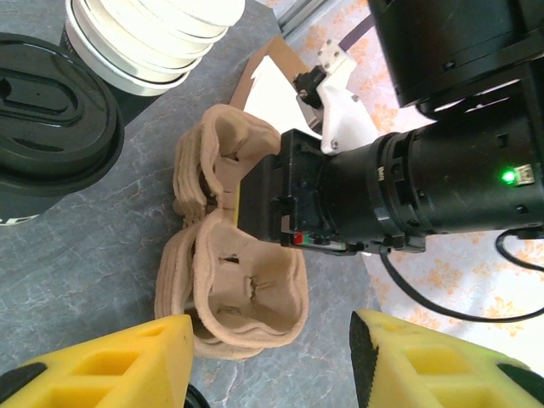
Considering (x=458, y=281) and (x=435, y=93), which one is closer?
(x=435, y=93)

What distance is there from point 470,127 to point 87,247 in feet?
0.900

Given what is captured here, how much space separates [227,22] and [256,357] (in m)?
0.308

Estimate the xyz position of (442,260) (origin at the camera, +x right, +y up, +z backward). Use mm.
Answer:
(282, -90, -537)

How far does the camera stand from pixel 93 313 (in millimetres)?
257

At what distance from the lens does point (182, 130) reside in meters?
0.380

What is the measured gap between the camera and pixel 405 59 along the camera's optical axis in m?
0.142

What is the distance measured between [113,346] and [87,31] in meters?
0.205

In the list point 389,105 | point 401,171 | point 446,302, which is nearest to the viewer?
point 401,171

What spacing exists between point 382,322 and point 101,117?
0.173 meters

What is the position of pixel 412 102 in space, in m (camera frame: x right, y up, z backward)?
(0.064, 0.045, -0.148)

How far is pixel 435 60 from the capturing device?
5.21 inches

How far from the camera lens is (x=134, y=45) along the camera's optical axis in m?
0.200

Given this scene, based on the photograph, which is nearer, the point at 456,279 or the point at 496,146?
the point at 496,146

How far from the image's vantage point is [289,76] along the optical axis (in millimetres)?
539

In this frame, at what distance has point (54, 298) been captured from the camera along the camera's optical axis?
0.242 metres

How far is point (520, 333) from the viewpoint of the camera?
1.556 feet

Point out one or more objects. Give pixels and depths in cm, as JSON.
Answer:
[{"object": "takeout coffee", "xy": [46, 102], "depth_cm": 16.3}]
